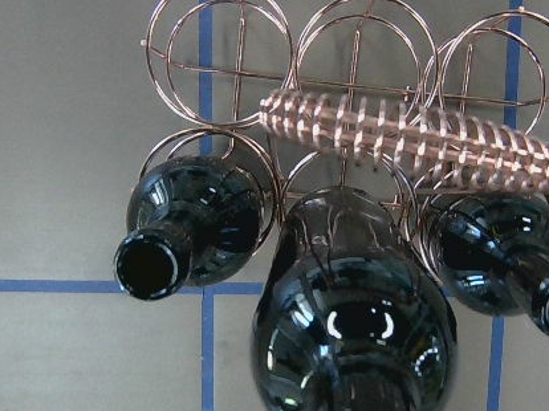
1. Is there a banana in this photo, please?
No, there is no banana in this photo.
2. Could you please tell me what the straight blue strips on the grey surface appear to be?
They appear to be strips of blue tape.
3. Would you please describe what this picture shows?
Three dark glass bottles sit in or near a copper-coloured wire rack with circular loops, with a ribbed copper-coloured piece across the view and a grey surface marked with blue lines below.
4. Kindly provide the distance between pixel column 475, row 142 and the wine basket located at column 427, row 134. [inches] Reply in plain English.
Straight-line distance, pixel column 475, row 142 to the wine basket located at column 427, row 134: 0.5 inches.
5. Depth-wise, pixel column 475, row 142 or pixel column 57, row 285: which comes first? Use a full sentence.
Between pixel column 475, row 142 and pixel column 57, row 285, the one that comes first in depth is pixel column 475, row 142.
